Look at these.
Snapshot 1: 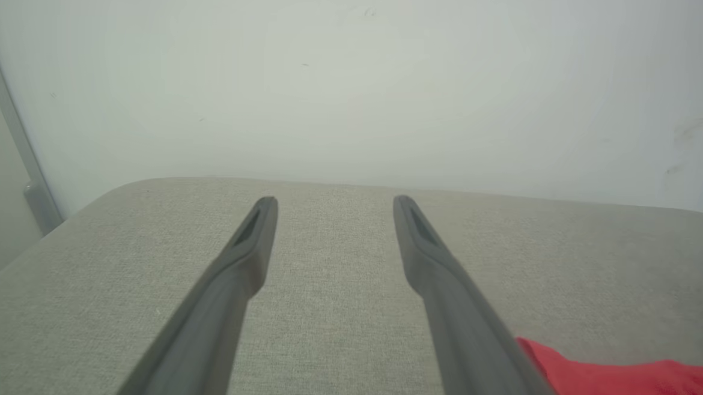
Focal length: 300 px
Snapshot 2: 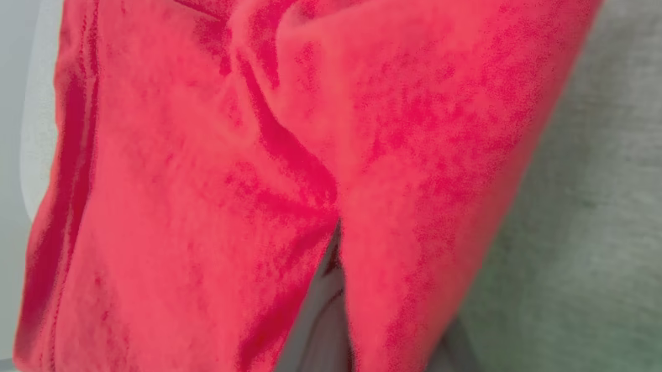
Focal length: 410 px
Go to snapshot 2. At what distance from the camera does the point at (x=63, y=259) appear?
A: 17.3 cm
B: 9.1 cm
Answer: A
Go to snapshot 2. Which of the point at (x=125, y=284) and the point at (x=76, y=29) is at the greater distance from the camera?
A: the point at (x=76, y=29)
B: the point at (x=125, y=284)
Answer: A
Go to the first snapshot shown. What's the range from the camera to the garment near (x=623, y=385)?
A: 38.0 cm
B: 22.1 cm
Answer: B
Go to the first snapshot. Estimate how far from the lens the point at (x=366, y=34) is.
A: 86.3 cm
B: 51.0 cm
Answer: B
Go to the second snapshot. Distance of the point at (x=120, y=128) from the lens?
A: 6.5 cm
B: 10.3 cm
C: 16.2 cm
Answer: C
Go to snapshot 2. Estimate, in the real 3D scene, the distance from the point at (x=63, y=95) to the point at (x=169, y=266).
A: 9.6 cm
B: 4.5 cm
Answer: A
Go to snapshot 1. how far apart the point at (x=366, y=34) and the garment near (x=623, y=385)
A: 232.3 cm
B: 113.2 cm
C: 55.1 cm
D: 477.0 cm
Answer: C
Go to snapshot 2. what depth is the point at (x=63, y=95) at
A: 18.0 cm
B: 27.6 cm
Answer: A
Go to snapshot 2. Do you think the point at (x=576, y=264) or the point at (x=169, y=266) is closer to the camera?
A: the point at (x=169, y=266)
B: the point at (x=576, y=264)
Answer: B
